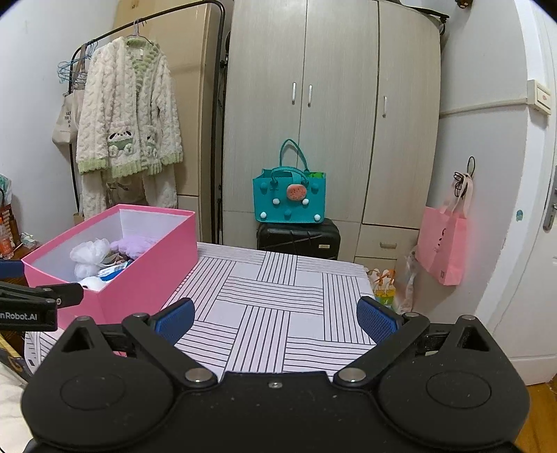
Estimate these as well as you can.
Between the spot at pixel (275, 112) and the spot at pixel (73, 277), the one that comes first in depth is the spot at pixel (73, 277).
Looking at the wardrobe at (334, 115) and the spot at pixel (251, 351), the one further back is the wardrobe at (334, 115).
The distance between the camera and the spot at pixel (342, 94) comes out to 39.5 inches.
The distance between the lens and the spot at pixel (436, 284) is 38.2 inches.
